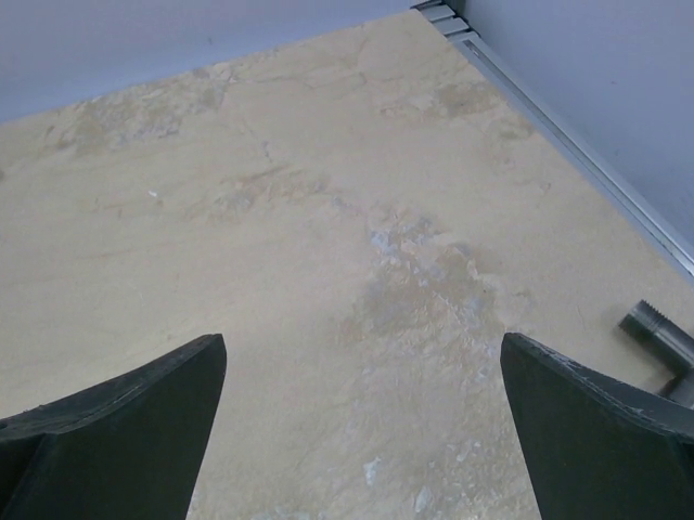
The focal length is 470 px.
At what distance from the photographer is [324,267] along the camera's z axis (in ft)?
0.98

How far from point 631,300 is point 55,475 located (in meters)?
0.29

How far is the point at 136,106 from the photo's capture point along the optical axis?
0.41 m

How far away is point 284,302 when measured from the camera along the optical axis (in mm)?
287

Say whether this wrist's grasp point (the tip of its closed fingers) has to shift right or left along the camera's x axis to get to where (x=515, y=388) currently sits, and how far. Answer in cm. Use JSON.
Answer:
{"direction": "right", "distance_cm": 4.2}

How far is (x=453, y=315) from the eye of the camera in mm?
273

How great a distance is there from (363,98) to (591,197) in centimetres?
19.7

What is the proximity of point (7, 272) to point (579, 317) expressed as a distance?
0.36 m

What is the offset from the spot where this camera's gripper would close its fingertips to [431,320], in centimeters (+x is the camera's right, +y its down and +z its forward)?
(4.4, 0.7, 12.5)

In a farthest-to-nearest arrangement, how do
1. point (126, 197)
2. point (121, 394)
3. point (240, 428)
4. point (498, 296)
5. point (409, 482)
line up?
point (126, 197), point (498, 296), point (240, 428), point (409, 482), point (121, 394)

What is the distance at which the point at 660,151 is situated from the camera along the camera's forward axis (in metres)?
0.32

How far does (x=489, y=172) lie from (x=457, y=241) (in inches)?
2.68

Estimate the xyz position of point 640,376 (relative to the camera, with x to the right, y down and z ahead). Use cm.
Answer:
(15.7, 6.2, 24.3)

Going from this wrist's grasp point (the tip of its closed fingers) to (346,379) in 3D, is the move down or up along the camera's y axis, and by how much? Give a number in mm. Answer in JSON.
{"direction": "down", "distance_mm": 37}

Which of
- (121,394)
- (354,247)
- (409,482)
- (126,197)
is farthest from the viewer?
(126,197)

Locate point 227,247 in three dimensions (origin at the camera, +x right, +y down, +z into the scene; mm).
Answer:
(-79, -8, 315)

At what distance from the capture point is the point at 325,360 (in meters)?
0.26

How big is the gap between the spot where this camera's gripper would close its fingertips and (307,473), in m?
0.11

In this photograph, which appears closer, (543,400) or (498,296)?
(543,400)

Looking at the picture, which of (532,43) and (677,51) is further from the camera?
(532,43)

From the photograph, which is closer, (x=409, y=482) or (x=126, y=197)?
(x=409, y=482)

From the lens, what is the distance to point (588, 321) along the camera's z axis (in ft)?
0.87

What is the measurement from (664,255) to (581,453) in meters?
0.26

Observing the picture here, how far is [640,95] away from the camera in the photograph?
1.047 feet

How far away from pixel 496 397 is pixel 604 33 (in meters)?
0.27

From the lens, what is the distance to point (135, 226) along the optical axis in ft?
1.09

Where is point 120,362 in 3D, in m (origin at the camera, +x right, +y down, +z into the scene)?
(-0.129, 0.058, 0.272)
